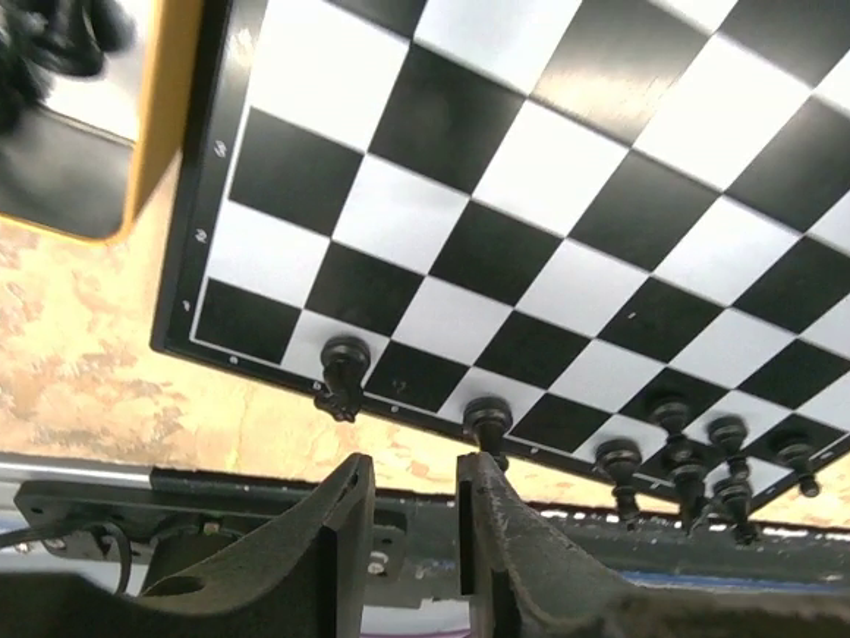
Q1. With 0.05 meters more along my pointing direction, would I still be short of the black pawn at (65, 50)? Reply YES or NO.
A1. YES.

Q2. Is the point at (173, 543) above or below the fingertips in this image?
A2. Below.

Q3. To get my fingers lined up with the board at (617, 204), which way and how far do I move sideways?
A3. Right by 0.054 meters.

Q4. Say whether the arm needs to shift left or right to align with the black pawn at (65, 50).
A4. Left.

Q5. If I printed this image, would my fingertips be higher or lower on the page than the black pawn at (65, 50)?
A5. Lower.

